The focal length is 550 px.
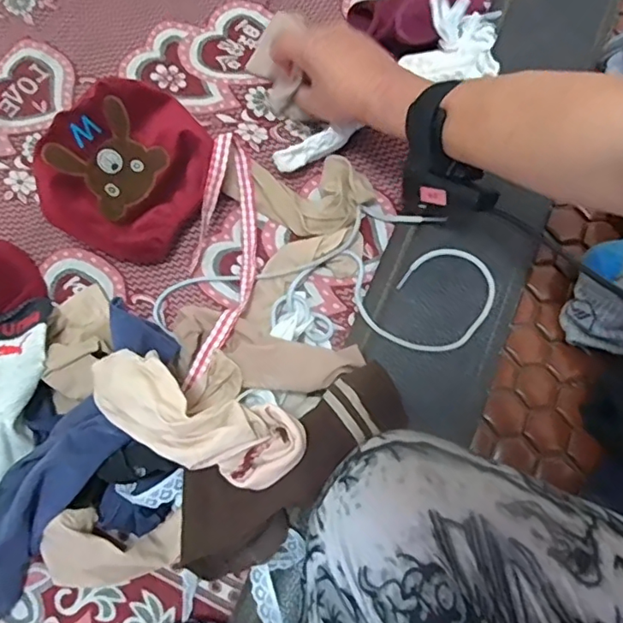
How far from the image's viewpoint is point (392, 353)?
433 millimetres

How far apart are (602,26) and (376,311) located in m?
0.376

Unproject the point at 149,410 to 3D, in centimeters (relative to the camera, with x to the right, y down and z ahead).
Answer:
(-10.2, 6.2, 34.8)

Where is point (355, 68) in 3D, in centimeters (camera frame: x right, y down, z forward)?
(3.4, -18.9, 43.0)

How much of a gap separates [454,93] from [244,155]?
19.9 centimetres

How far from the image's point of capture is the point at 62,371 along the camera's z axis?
0.405 m

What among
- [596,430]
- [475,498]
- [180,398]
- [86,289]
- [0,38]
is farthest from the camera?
[0,38]

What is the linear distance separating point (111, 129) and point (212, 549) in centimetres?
35.2

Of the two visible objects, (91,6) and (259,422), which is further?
(91,6)

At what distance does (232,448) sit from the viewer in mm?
341

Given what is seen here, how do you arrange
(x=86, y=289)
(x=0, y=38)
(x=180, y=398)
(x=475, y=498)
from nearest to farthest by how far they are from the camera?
(x=475, y=498) → (x=180, y=398) → (x=86, y=289) → (x=0, y=38)

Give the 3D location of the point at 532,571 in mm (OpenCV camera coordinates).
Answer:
(117, 137, 291)

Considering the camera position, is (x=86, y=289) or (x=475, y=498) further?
(x=86, y=289)

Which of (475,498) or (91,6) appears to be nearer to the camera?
(475,498)

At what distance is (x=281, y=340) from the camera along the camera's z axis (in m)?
0.434

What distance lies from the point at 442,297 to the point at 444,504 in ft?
0.623

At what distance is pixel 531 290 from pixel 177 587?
35.5 centimetres

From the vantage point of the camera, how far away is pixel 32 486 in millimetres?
371

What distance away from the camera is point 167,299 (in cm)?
47.4

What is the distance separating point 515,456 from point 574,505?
0.085m

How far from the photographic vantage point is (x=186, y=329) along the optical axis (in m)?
0.417

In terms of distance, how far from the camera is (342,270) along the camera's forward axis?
1.538 ft

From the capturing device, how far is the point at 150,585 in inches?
15.79
